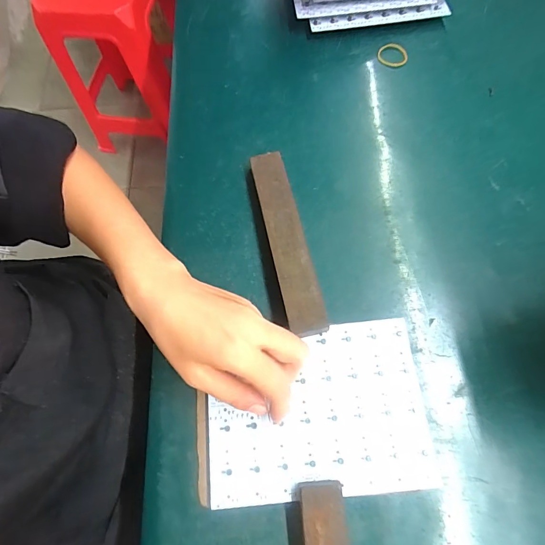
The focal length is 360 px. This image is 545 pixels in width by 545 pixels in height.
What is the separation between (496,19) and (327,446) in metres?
0.522

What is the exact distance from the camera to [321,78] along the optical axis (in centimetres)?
42.8

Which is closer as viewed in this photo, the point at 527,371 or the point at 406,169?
the point at 527,371

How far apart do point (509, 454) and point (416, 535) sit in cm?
9.4

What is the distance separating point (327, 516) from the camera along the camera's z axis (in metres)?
0.247

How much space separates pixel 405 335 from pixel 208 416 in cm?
17.4

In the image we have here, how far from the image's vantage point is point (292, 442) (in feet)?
0.920

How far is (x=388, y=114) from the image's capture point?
0.407m

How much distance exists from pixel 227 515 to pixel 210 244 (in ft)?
0.748

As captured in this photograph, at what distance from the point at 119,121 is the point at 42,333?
1040 mm

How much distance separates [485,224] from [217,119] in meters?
0.304

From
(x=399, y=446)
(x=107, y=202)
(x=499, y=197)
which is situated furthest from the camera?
(x=499, y=197)

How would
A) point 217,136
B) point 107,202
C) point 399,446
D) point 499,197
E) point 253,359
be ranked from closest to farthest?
point 253,359, point 399,446, point 107,202, point 499,197, point 217,136

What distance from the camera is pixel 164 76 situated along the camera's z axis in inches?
39.53

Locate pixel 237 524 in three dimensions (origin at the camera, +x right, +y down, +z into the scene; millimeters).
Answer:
(-27, 189, 271)

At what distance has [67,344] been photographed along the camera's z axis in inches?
13.97

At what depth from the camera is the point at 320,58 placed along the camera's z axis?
438 millimetres

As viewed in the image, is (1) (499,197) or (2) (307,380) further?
(1) (499,197)

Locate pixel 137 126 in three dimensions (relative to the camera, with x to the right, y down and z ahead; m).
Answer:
(-0.420, -0.457, 1.131)

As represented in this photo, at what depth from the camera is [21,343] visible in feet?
0.861

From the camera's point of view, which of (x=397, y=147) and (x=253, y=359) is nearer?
(x=253, y=359)

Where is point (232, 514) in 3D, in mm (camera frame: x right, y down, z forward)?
(-30, 183, 274)

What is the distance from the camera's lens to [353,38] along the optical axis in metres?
0.446
